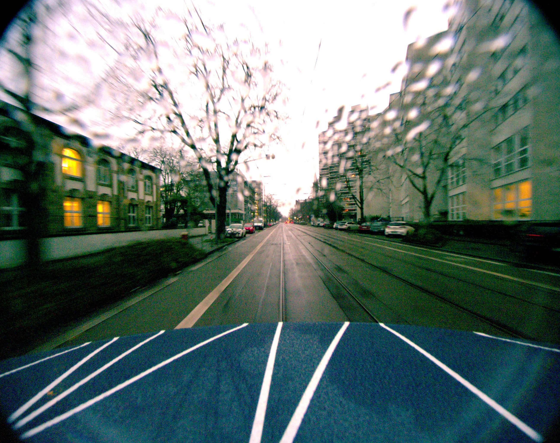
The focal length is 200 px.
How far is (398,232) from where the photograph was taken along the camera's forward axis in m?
17.0

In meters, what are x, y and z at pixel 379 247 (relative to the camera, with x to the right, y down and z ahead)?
(6.13, 1.46, 12.28)

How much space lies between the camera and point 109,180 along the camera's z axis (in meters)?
17.2

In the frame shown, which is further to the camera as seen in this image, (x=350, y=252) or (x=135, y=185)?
(x=135, y=185)

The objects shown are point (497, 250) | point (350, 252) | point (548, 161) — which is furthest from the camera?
point (548, 161)

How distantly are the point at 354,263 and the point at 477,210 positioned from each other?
63.8 ft

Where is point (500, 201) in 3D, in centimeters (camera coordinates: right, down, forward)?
(2001, -206, 1794)

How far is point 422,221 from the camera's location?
2678 cm

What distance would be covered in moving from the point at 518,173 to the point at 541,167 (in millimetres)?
1496

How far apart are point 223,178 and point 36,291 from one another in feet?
40.2

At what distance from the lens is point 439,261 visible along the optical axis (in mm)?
8170

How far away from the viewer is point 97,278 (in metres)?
4.75

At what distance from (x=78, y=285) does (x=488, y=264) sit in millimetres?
12815

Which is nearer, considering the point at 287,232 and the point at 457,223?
the point at 457,223

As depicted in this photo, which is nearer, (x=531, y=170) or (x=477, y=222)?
(x=531, y=170)

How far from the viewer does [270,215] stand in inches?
3128

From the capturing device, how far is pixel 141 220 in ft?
68.5

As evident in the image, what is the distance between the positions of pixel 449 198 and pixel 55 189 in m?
37.0

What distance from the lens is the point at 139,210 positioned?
2059cm

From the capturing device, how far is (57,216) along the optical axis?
12963mm

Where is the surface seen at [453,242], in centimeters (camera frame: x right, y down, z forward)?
(1246, 138, 1424)

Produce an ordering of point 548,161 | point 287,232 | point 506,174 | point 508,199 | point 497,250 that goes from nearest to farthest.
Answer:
point 497,250 → point 548,161 → point 506,174 → point 508,199 → point 287,232

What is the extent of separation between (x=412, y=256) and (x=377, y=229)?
12560mm
